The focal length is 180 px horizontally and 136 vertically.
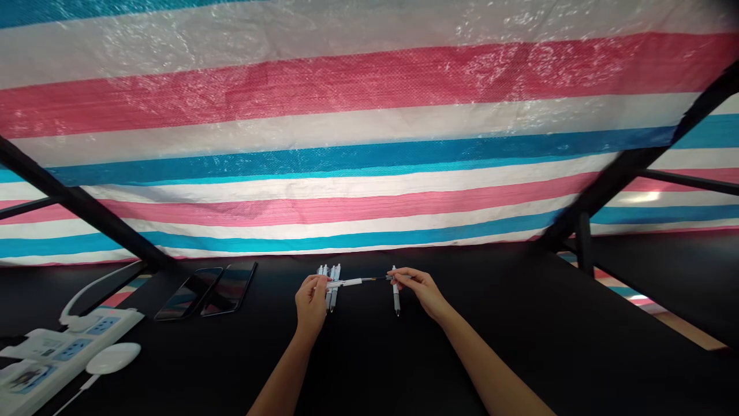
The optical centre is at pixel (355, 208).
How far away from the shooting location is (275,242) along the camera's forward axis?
0.447 meters

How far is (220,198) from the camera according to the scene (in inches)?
14.91

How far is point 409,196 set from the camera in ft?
1.195

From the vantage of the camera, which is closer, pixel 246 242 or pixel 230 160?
pixel 230 160

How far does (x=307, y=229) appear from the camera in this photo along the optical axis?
1.314 feet

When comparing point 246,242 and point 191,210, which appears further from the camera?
point 246,242

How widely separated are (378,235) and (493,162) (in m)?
0.292

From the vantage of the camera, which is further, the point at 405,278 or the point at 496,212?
the point at 496,212

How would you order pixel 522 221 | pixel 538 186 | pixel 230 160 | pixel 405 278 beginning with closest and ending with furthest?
pixel 230 160 < pixel 405 278 < pixel 538 186 < pixel 522 221

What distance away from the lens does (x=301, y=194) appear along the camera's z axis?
359 mm

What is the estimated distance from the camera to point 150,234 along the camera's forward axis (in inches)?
19.39

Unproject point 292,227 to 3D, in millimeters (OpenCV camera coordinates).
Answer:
(-137, 55, 397)

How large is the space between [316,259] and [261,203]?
275 mm

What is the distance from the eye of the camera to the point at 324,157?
0.947 ft

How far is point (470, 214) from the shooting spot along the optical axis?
41.0 cm

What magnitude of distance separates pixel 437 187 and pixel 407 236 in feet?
0.579

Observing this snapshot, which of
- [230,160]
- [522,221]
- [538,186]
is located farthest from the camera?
[522,221]

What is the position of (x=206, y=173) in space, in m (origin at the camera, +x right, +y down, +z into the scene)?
(-0.262, -0.082, 0.322)

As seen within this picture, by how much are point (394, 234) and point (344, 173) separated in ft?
0.754

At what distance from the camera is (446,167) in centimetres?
32.1

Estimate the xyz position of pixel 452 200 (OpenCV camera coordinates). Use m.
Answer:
(0.204, -0.022, 0.379)

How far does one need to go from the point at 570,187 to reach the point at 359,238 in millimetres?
508

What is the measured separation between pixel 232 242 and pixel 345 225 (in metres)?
0.303
